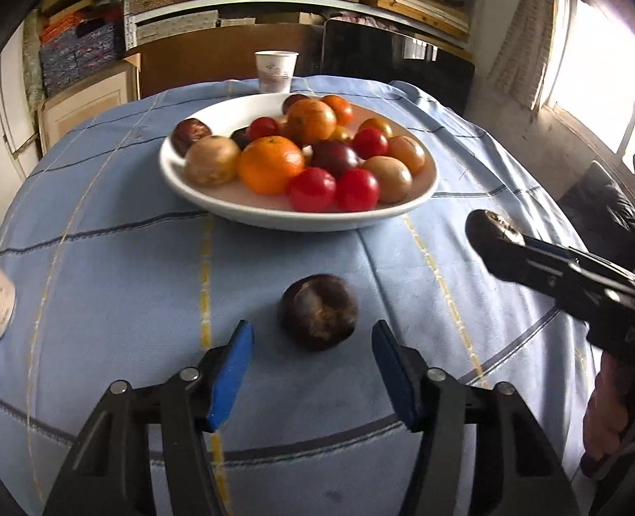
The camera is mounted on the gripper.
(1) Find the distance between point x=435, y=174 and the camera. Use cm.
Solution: Roughly 19.1 cm.
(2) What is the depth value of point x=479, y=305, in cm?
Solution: Maybe 16.0 cm.
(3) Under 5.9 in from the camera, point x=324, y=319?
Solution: Yep
